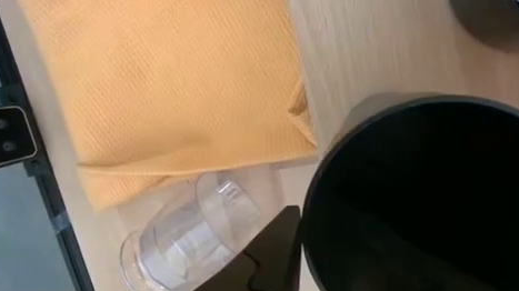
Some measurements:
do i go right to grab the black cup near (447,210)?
Yes
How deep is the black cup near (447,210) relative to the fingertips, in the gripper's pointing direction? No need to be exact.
0.04 m
